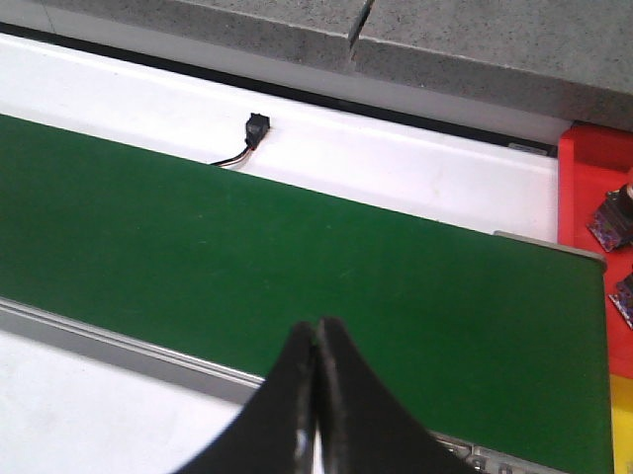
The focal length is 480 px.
<question>Depth reading at the point at [501, 168]?
A) 65.6 inches
B) 10.0 inches
C) 18.8 inches
D) 35.1 inches</question>
<answer>C</answer>
<question>I want to know how far the point at [330, 457] is from the camera.
A) 1.6 inches
B) 2.9 inches</question>
<answer>B</answer>
<question>How far away from the viewer does the point at [172, 63] sit?
A) 11.6 inches
B) 79.9 inches
C) 22.1 inches
D) 42.0 inches</question>
<answer>C</answer>
